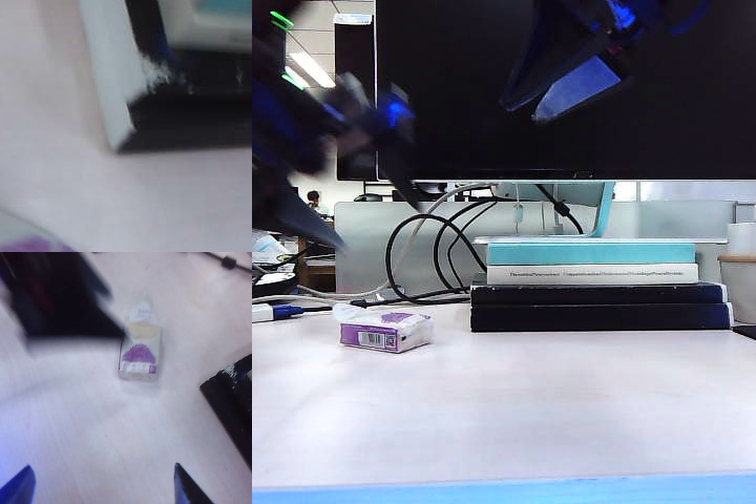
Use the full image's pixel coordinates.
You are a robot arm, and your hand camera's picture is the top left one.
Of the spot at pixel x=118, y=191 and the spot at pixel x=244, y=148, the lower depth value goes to the spot at pixel x=118, y=191.
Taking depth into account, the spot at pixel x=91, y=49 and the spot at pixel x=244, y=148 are 110 mm apart.
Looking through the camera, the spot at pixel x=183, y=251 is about 251 mm away.
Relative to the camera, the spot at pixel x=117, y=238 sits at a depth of 238 mm.
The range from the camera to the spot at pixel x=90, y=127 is 260 mm.
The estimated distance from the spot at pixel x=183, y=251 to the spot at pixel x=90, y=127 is 82 mm.
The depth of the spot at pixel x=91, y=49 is 276 mm.
